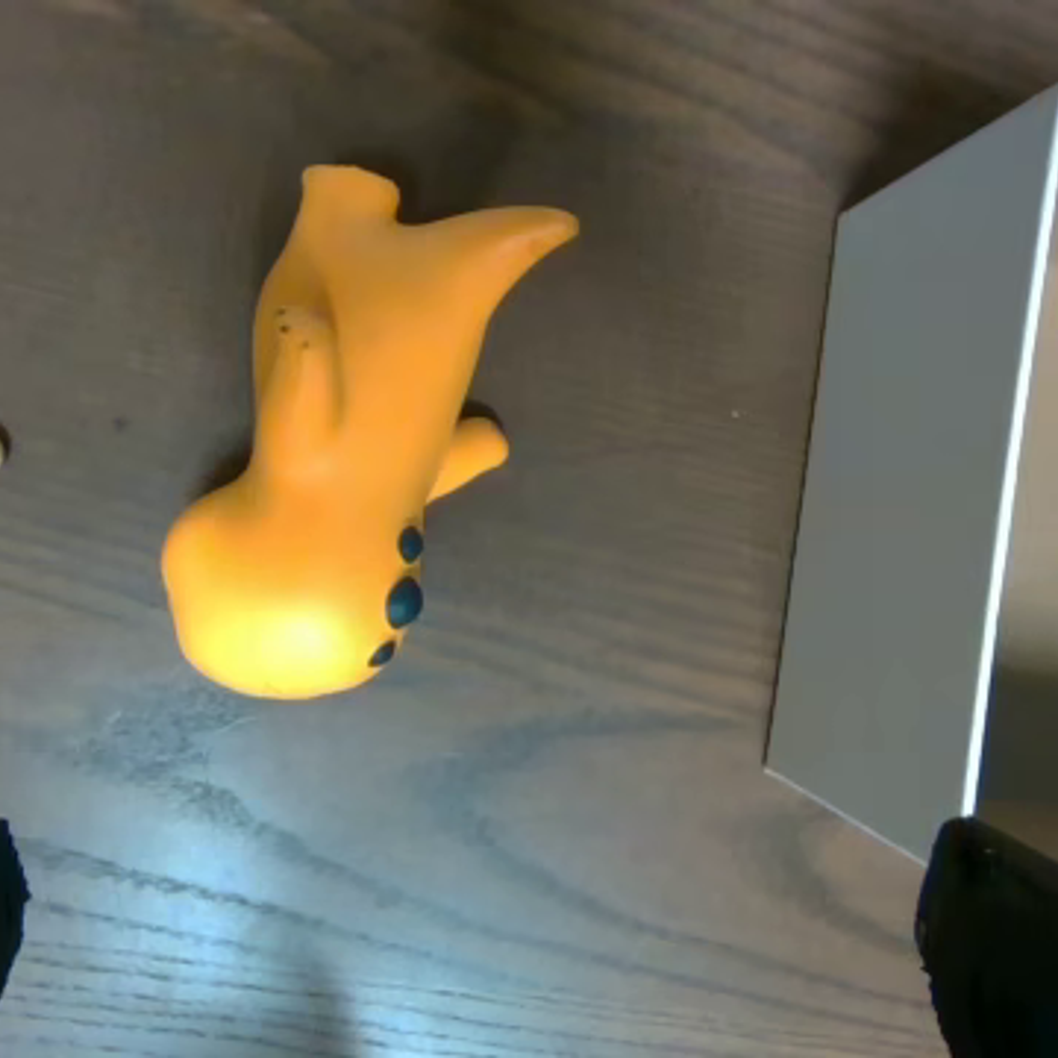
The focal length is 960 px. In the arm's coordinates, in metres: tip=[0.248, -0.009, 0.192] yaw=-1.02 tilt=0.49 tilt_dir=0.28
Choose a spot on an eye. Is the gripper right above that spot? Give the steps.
Eye: at (407, 598)
Going straight down, the gripper lands at: (368, 670)
Error right in the picture ≈ 0.009 m
Error up in the picture ≈ 0.019 m
Picture right, in the arm's axes = (cos(yaw), sin(yaw)) = (cos(-1.02), sin(-1.02)) = (0.523, -0.852)
Picture up, in the arm's axes = (-sin(yaw), cos(yaw)) = (0.852, 0.523)
Move = error right · picture right + error up · picture up = 0.009 · (0.523, -0.852) + 0.019 · (0.852, 0.523) = (0.021, 0.002) m
Goal = tip + move = (0.248, -0.009) + (0.021, 0.002) = (0.269, -0.007) m
Distance to move = √(0.021² + 0.002²) = 0.021 m
Lined up (within 0.02 m)? 0.021 ≥ 0.02, so no
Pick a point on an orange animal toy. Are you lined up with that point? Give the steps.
Orange animal toy: at (295, 545)
Going straight down, the gripper lands at: (368, 670)
Error right in the picture ≈ -0.019 m
Error up in the picture ≈ 0.033 m
Picture right, in the arm's axes = (cos(yaw), sin(yaw)) = (cos(-1.02), sin(-1.02)) = (0.523, -0.852)
Picture up, in the arm's axes = (-sin(yaw), cos(yaw)) = (0.852, 0.523)
Move = error right · picture right + error up · picture up = -0.019 · (0.523, -0.852) + 0.033 · (0.852, 0.523) = (0.018, 0.033) m
Goal = tip + move = (0.248, -0.009) + (0.018, 0.033) = (0.266, 0.024) m
Distance to move = √(0.018² + 0.033²) = 0.038 m
Lined up (within 0.02 m)? 0.038 ≥ 0.02, so no
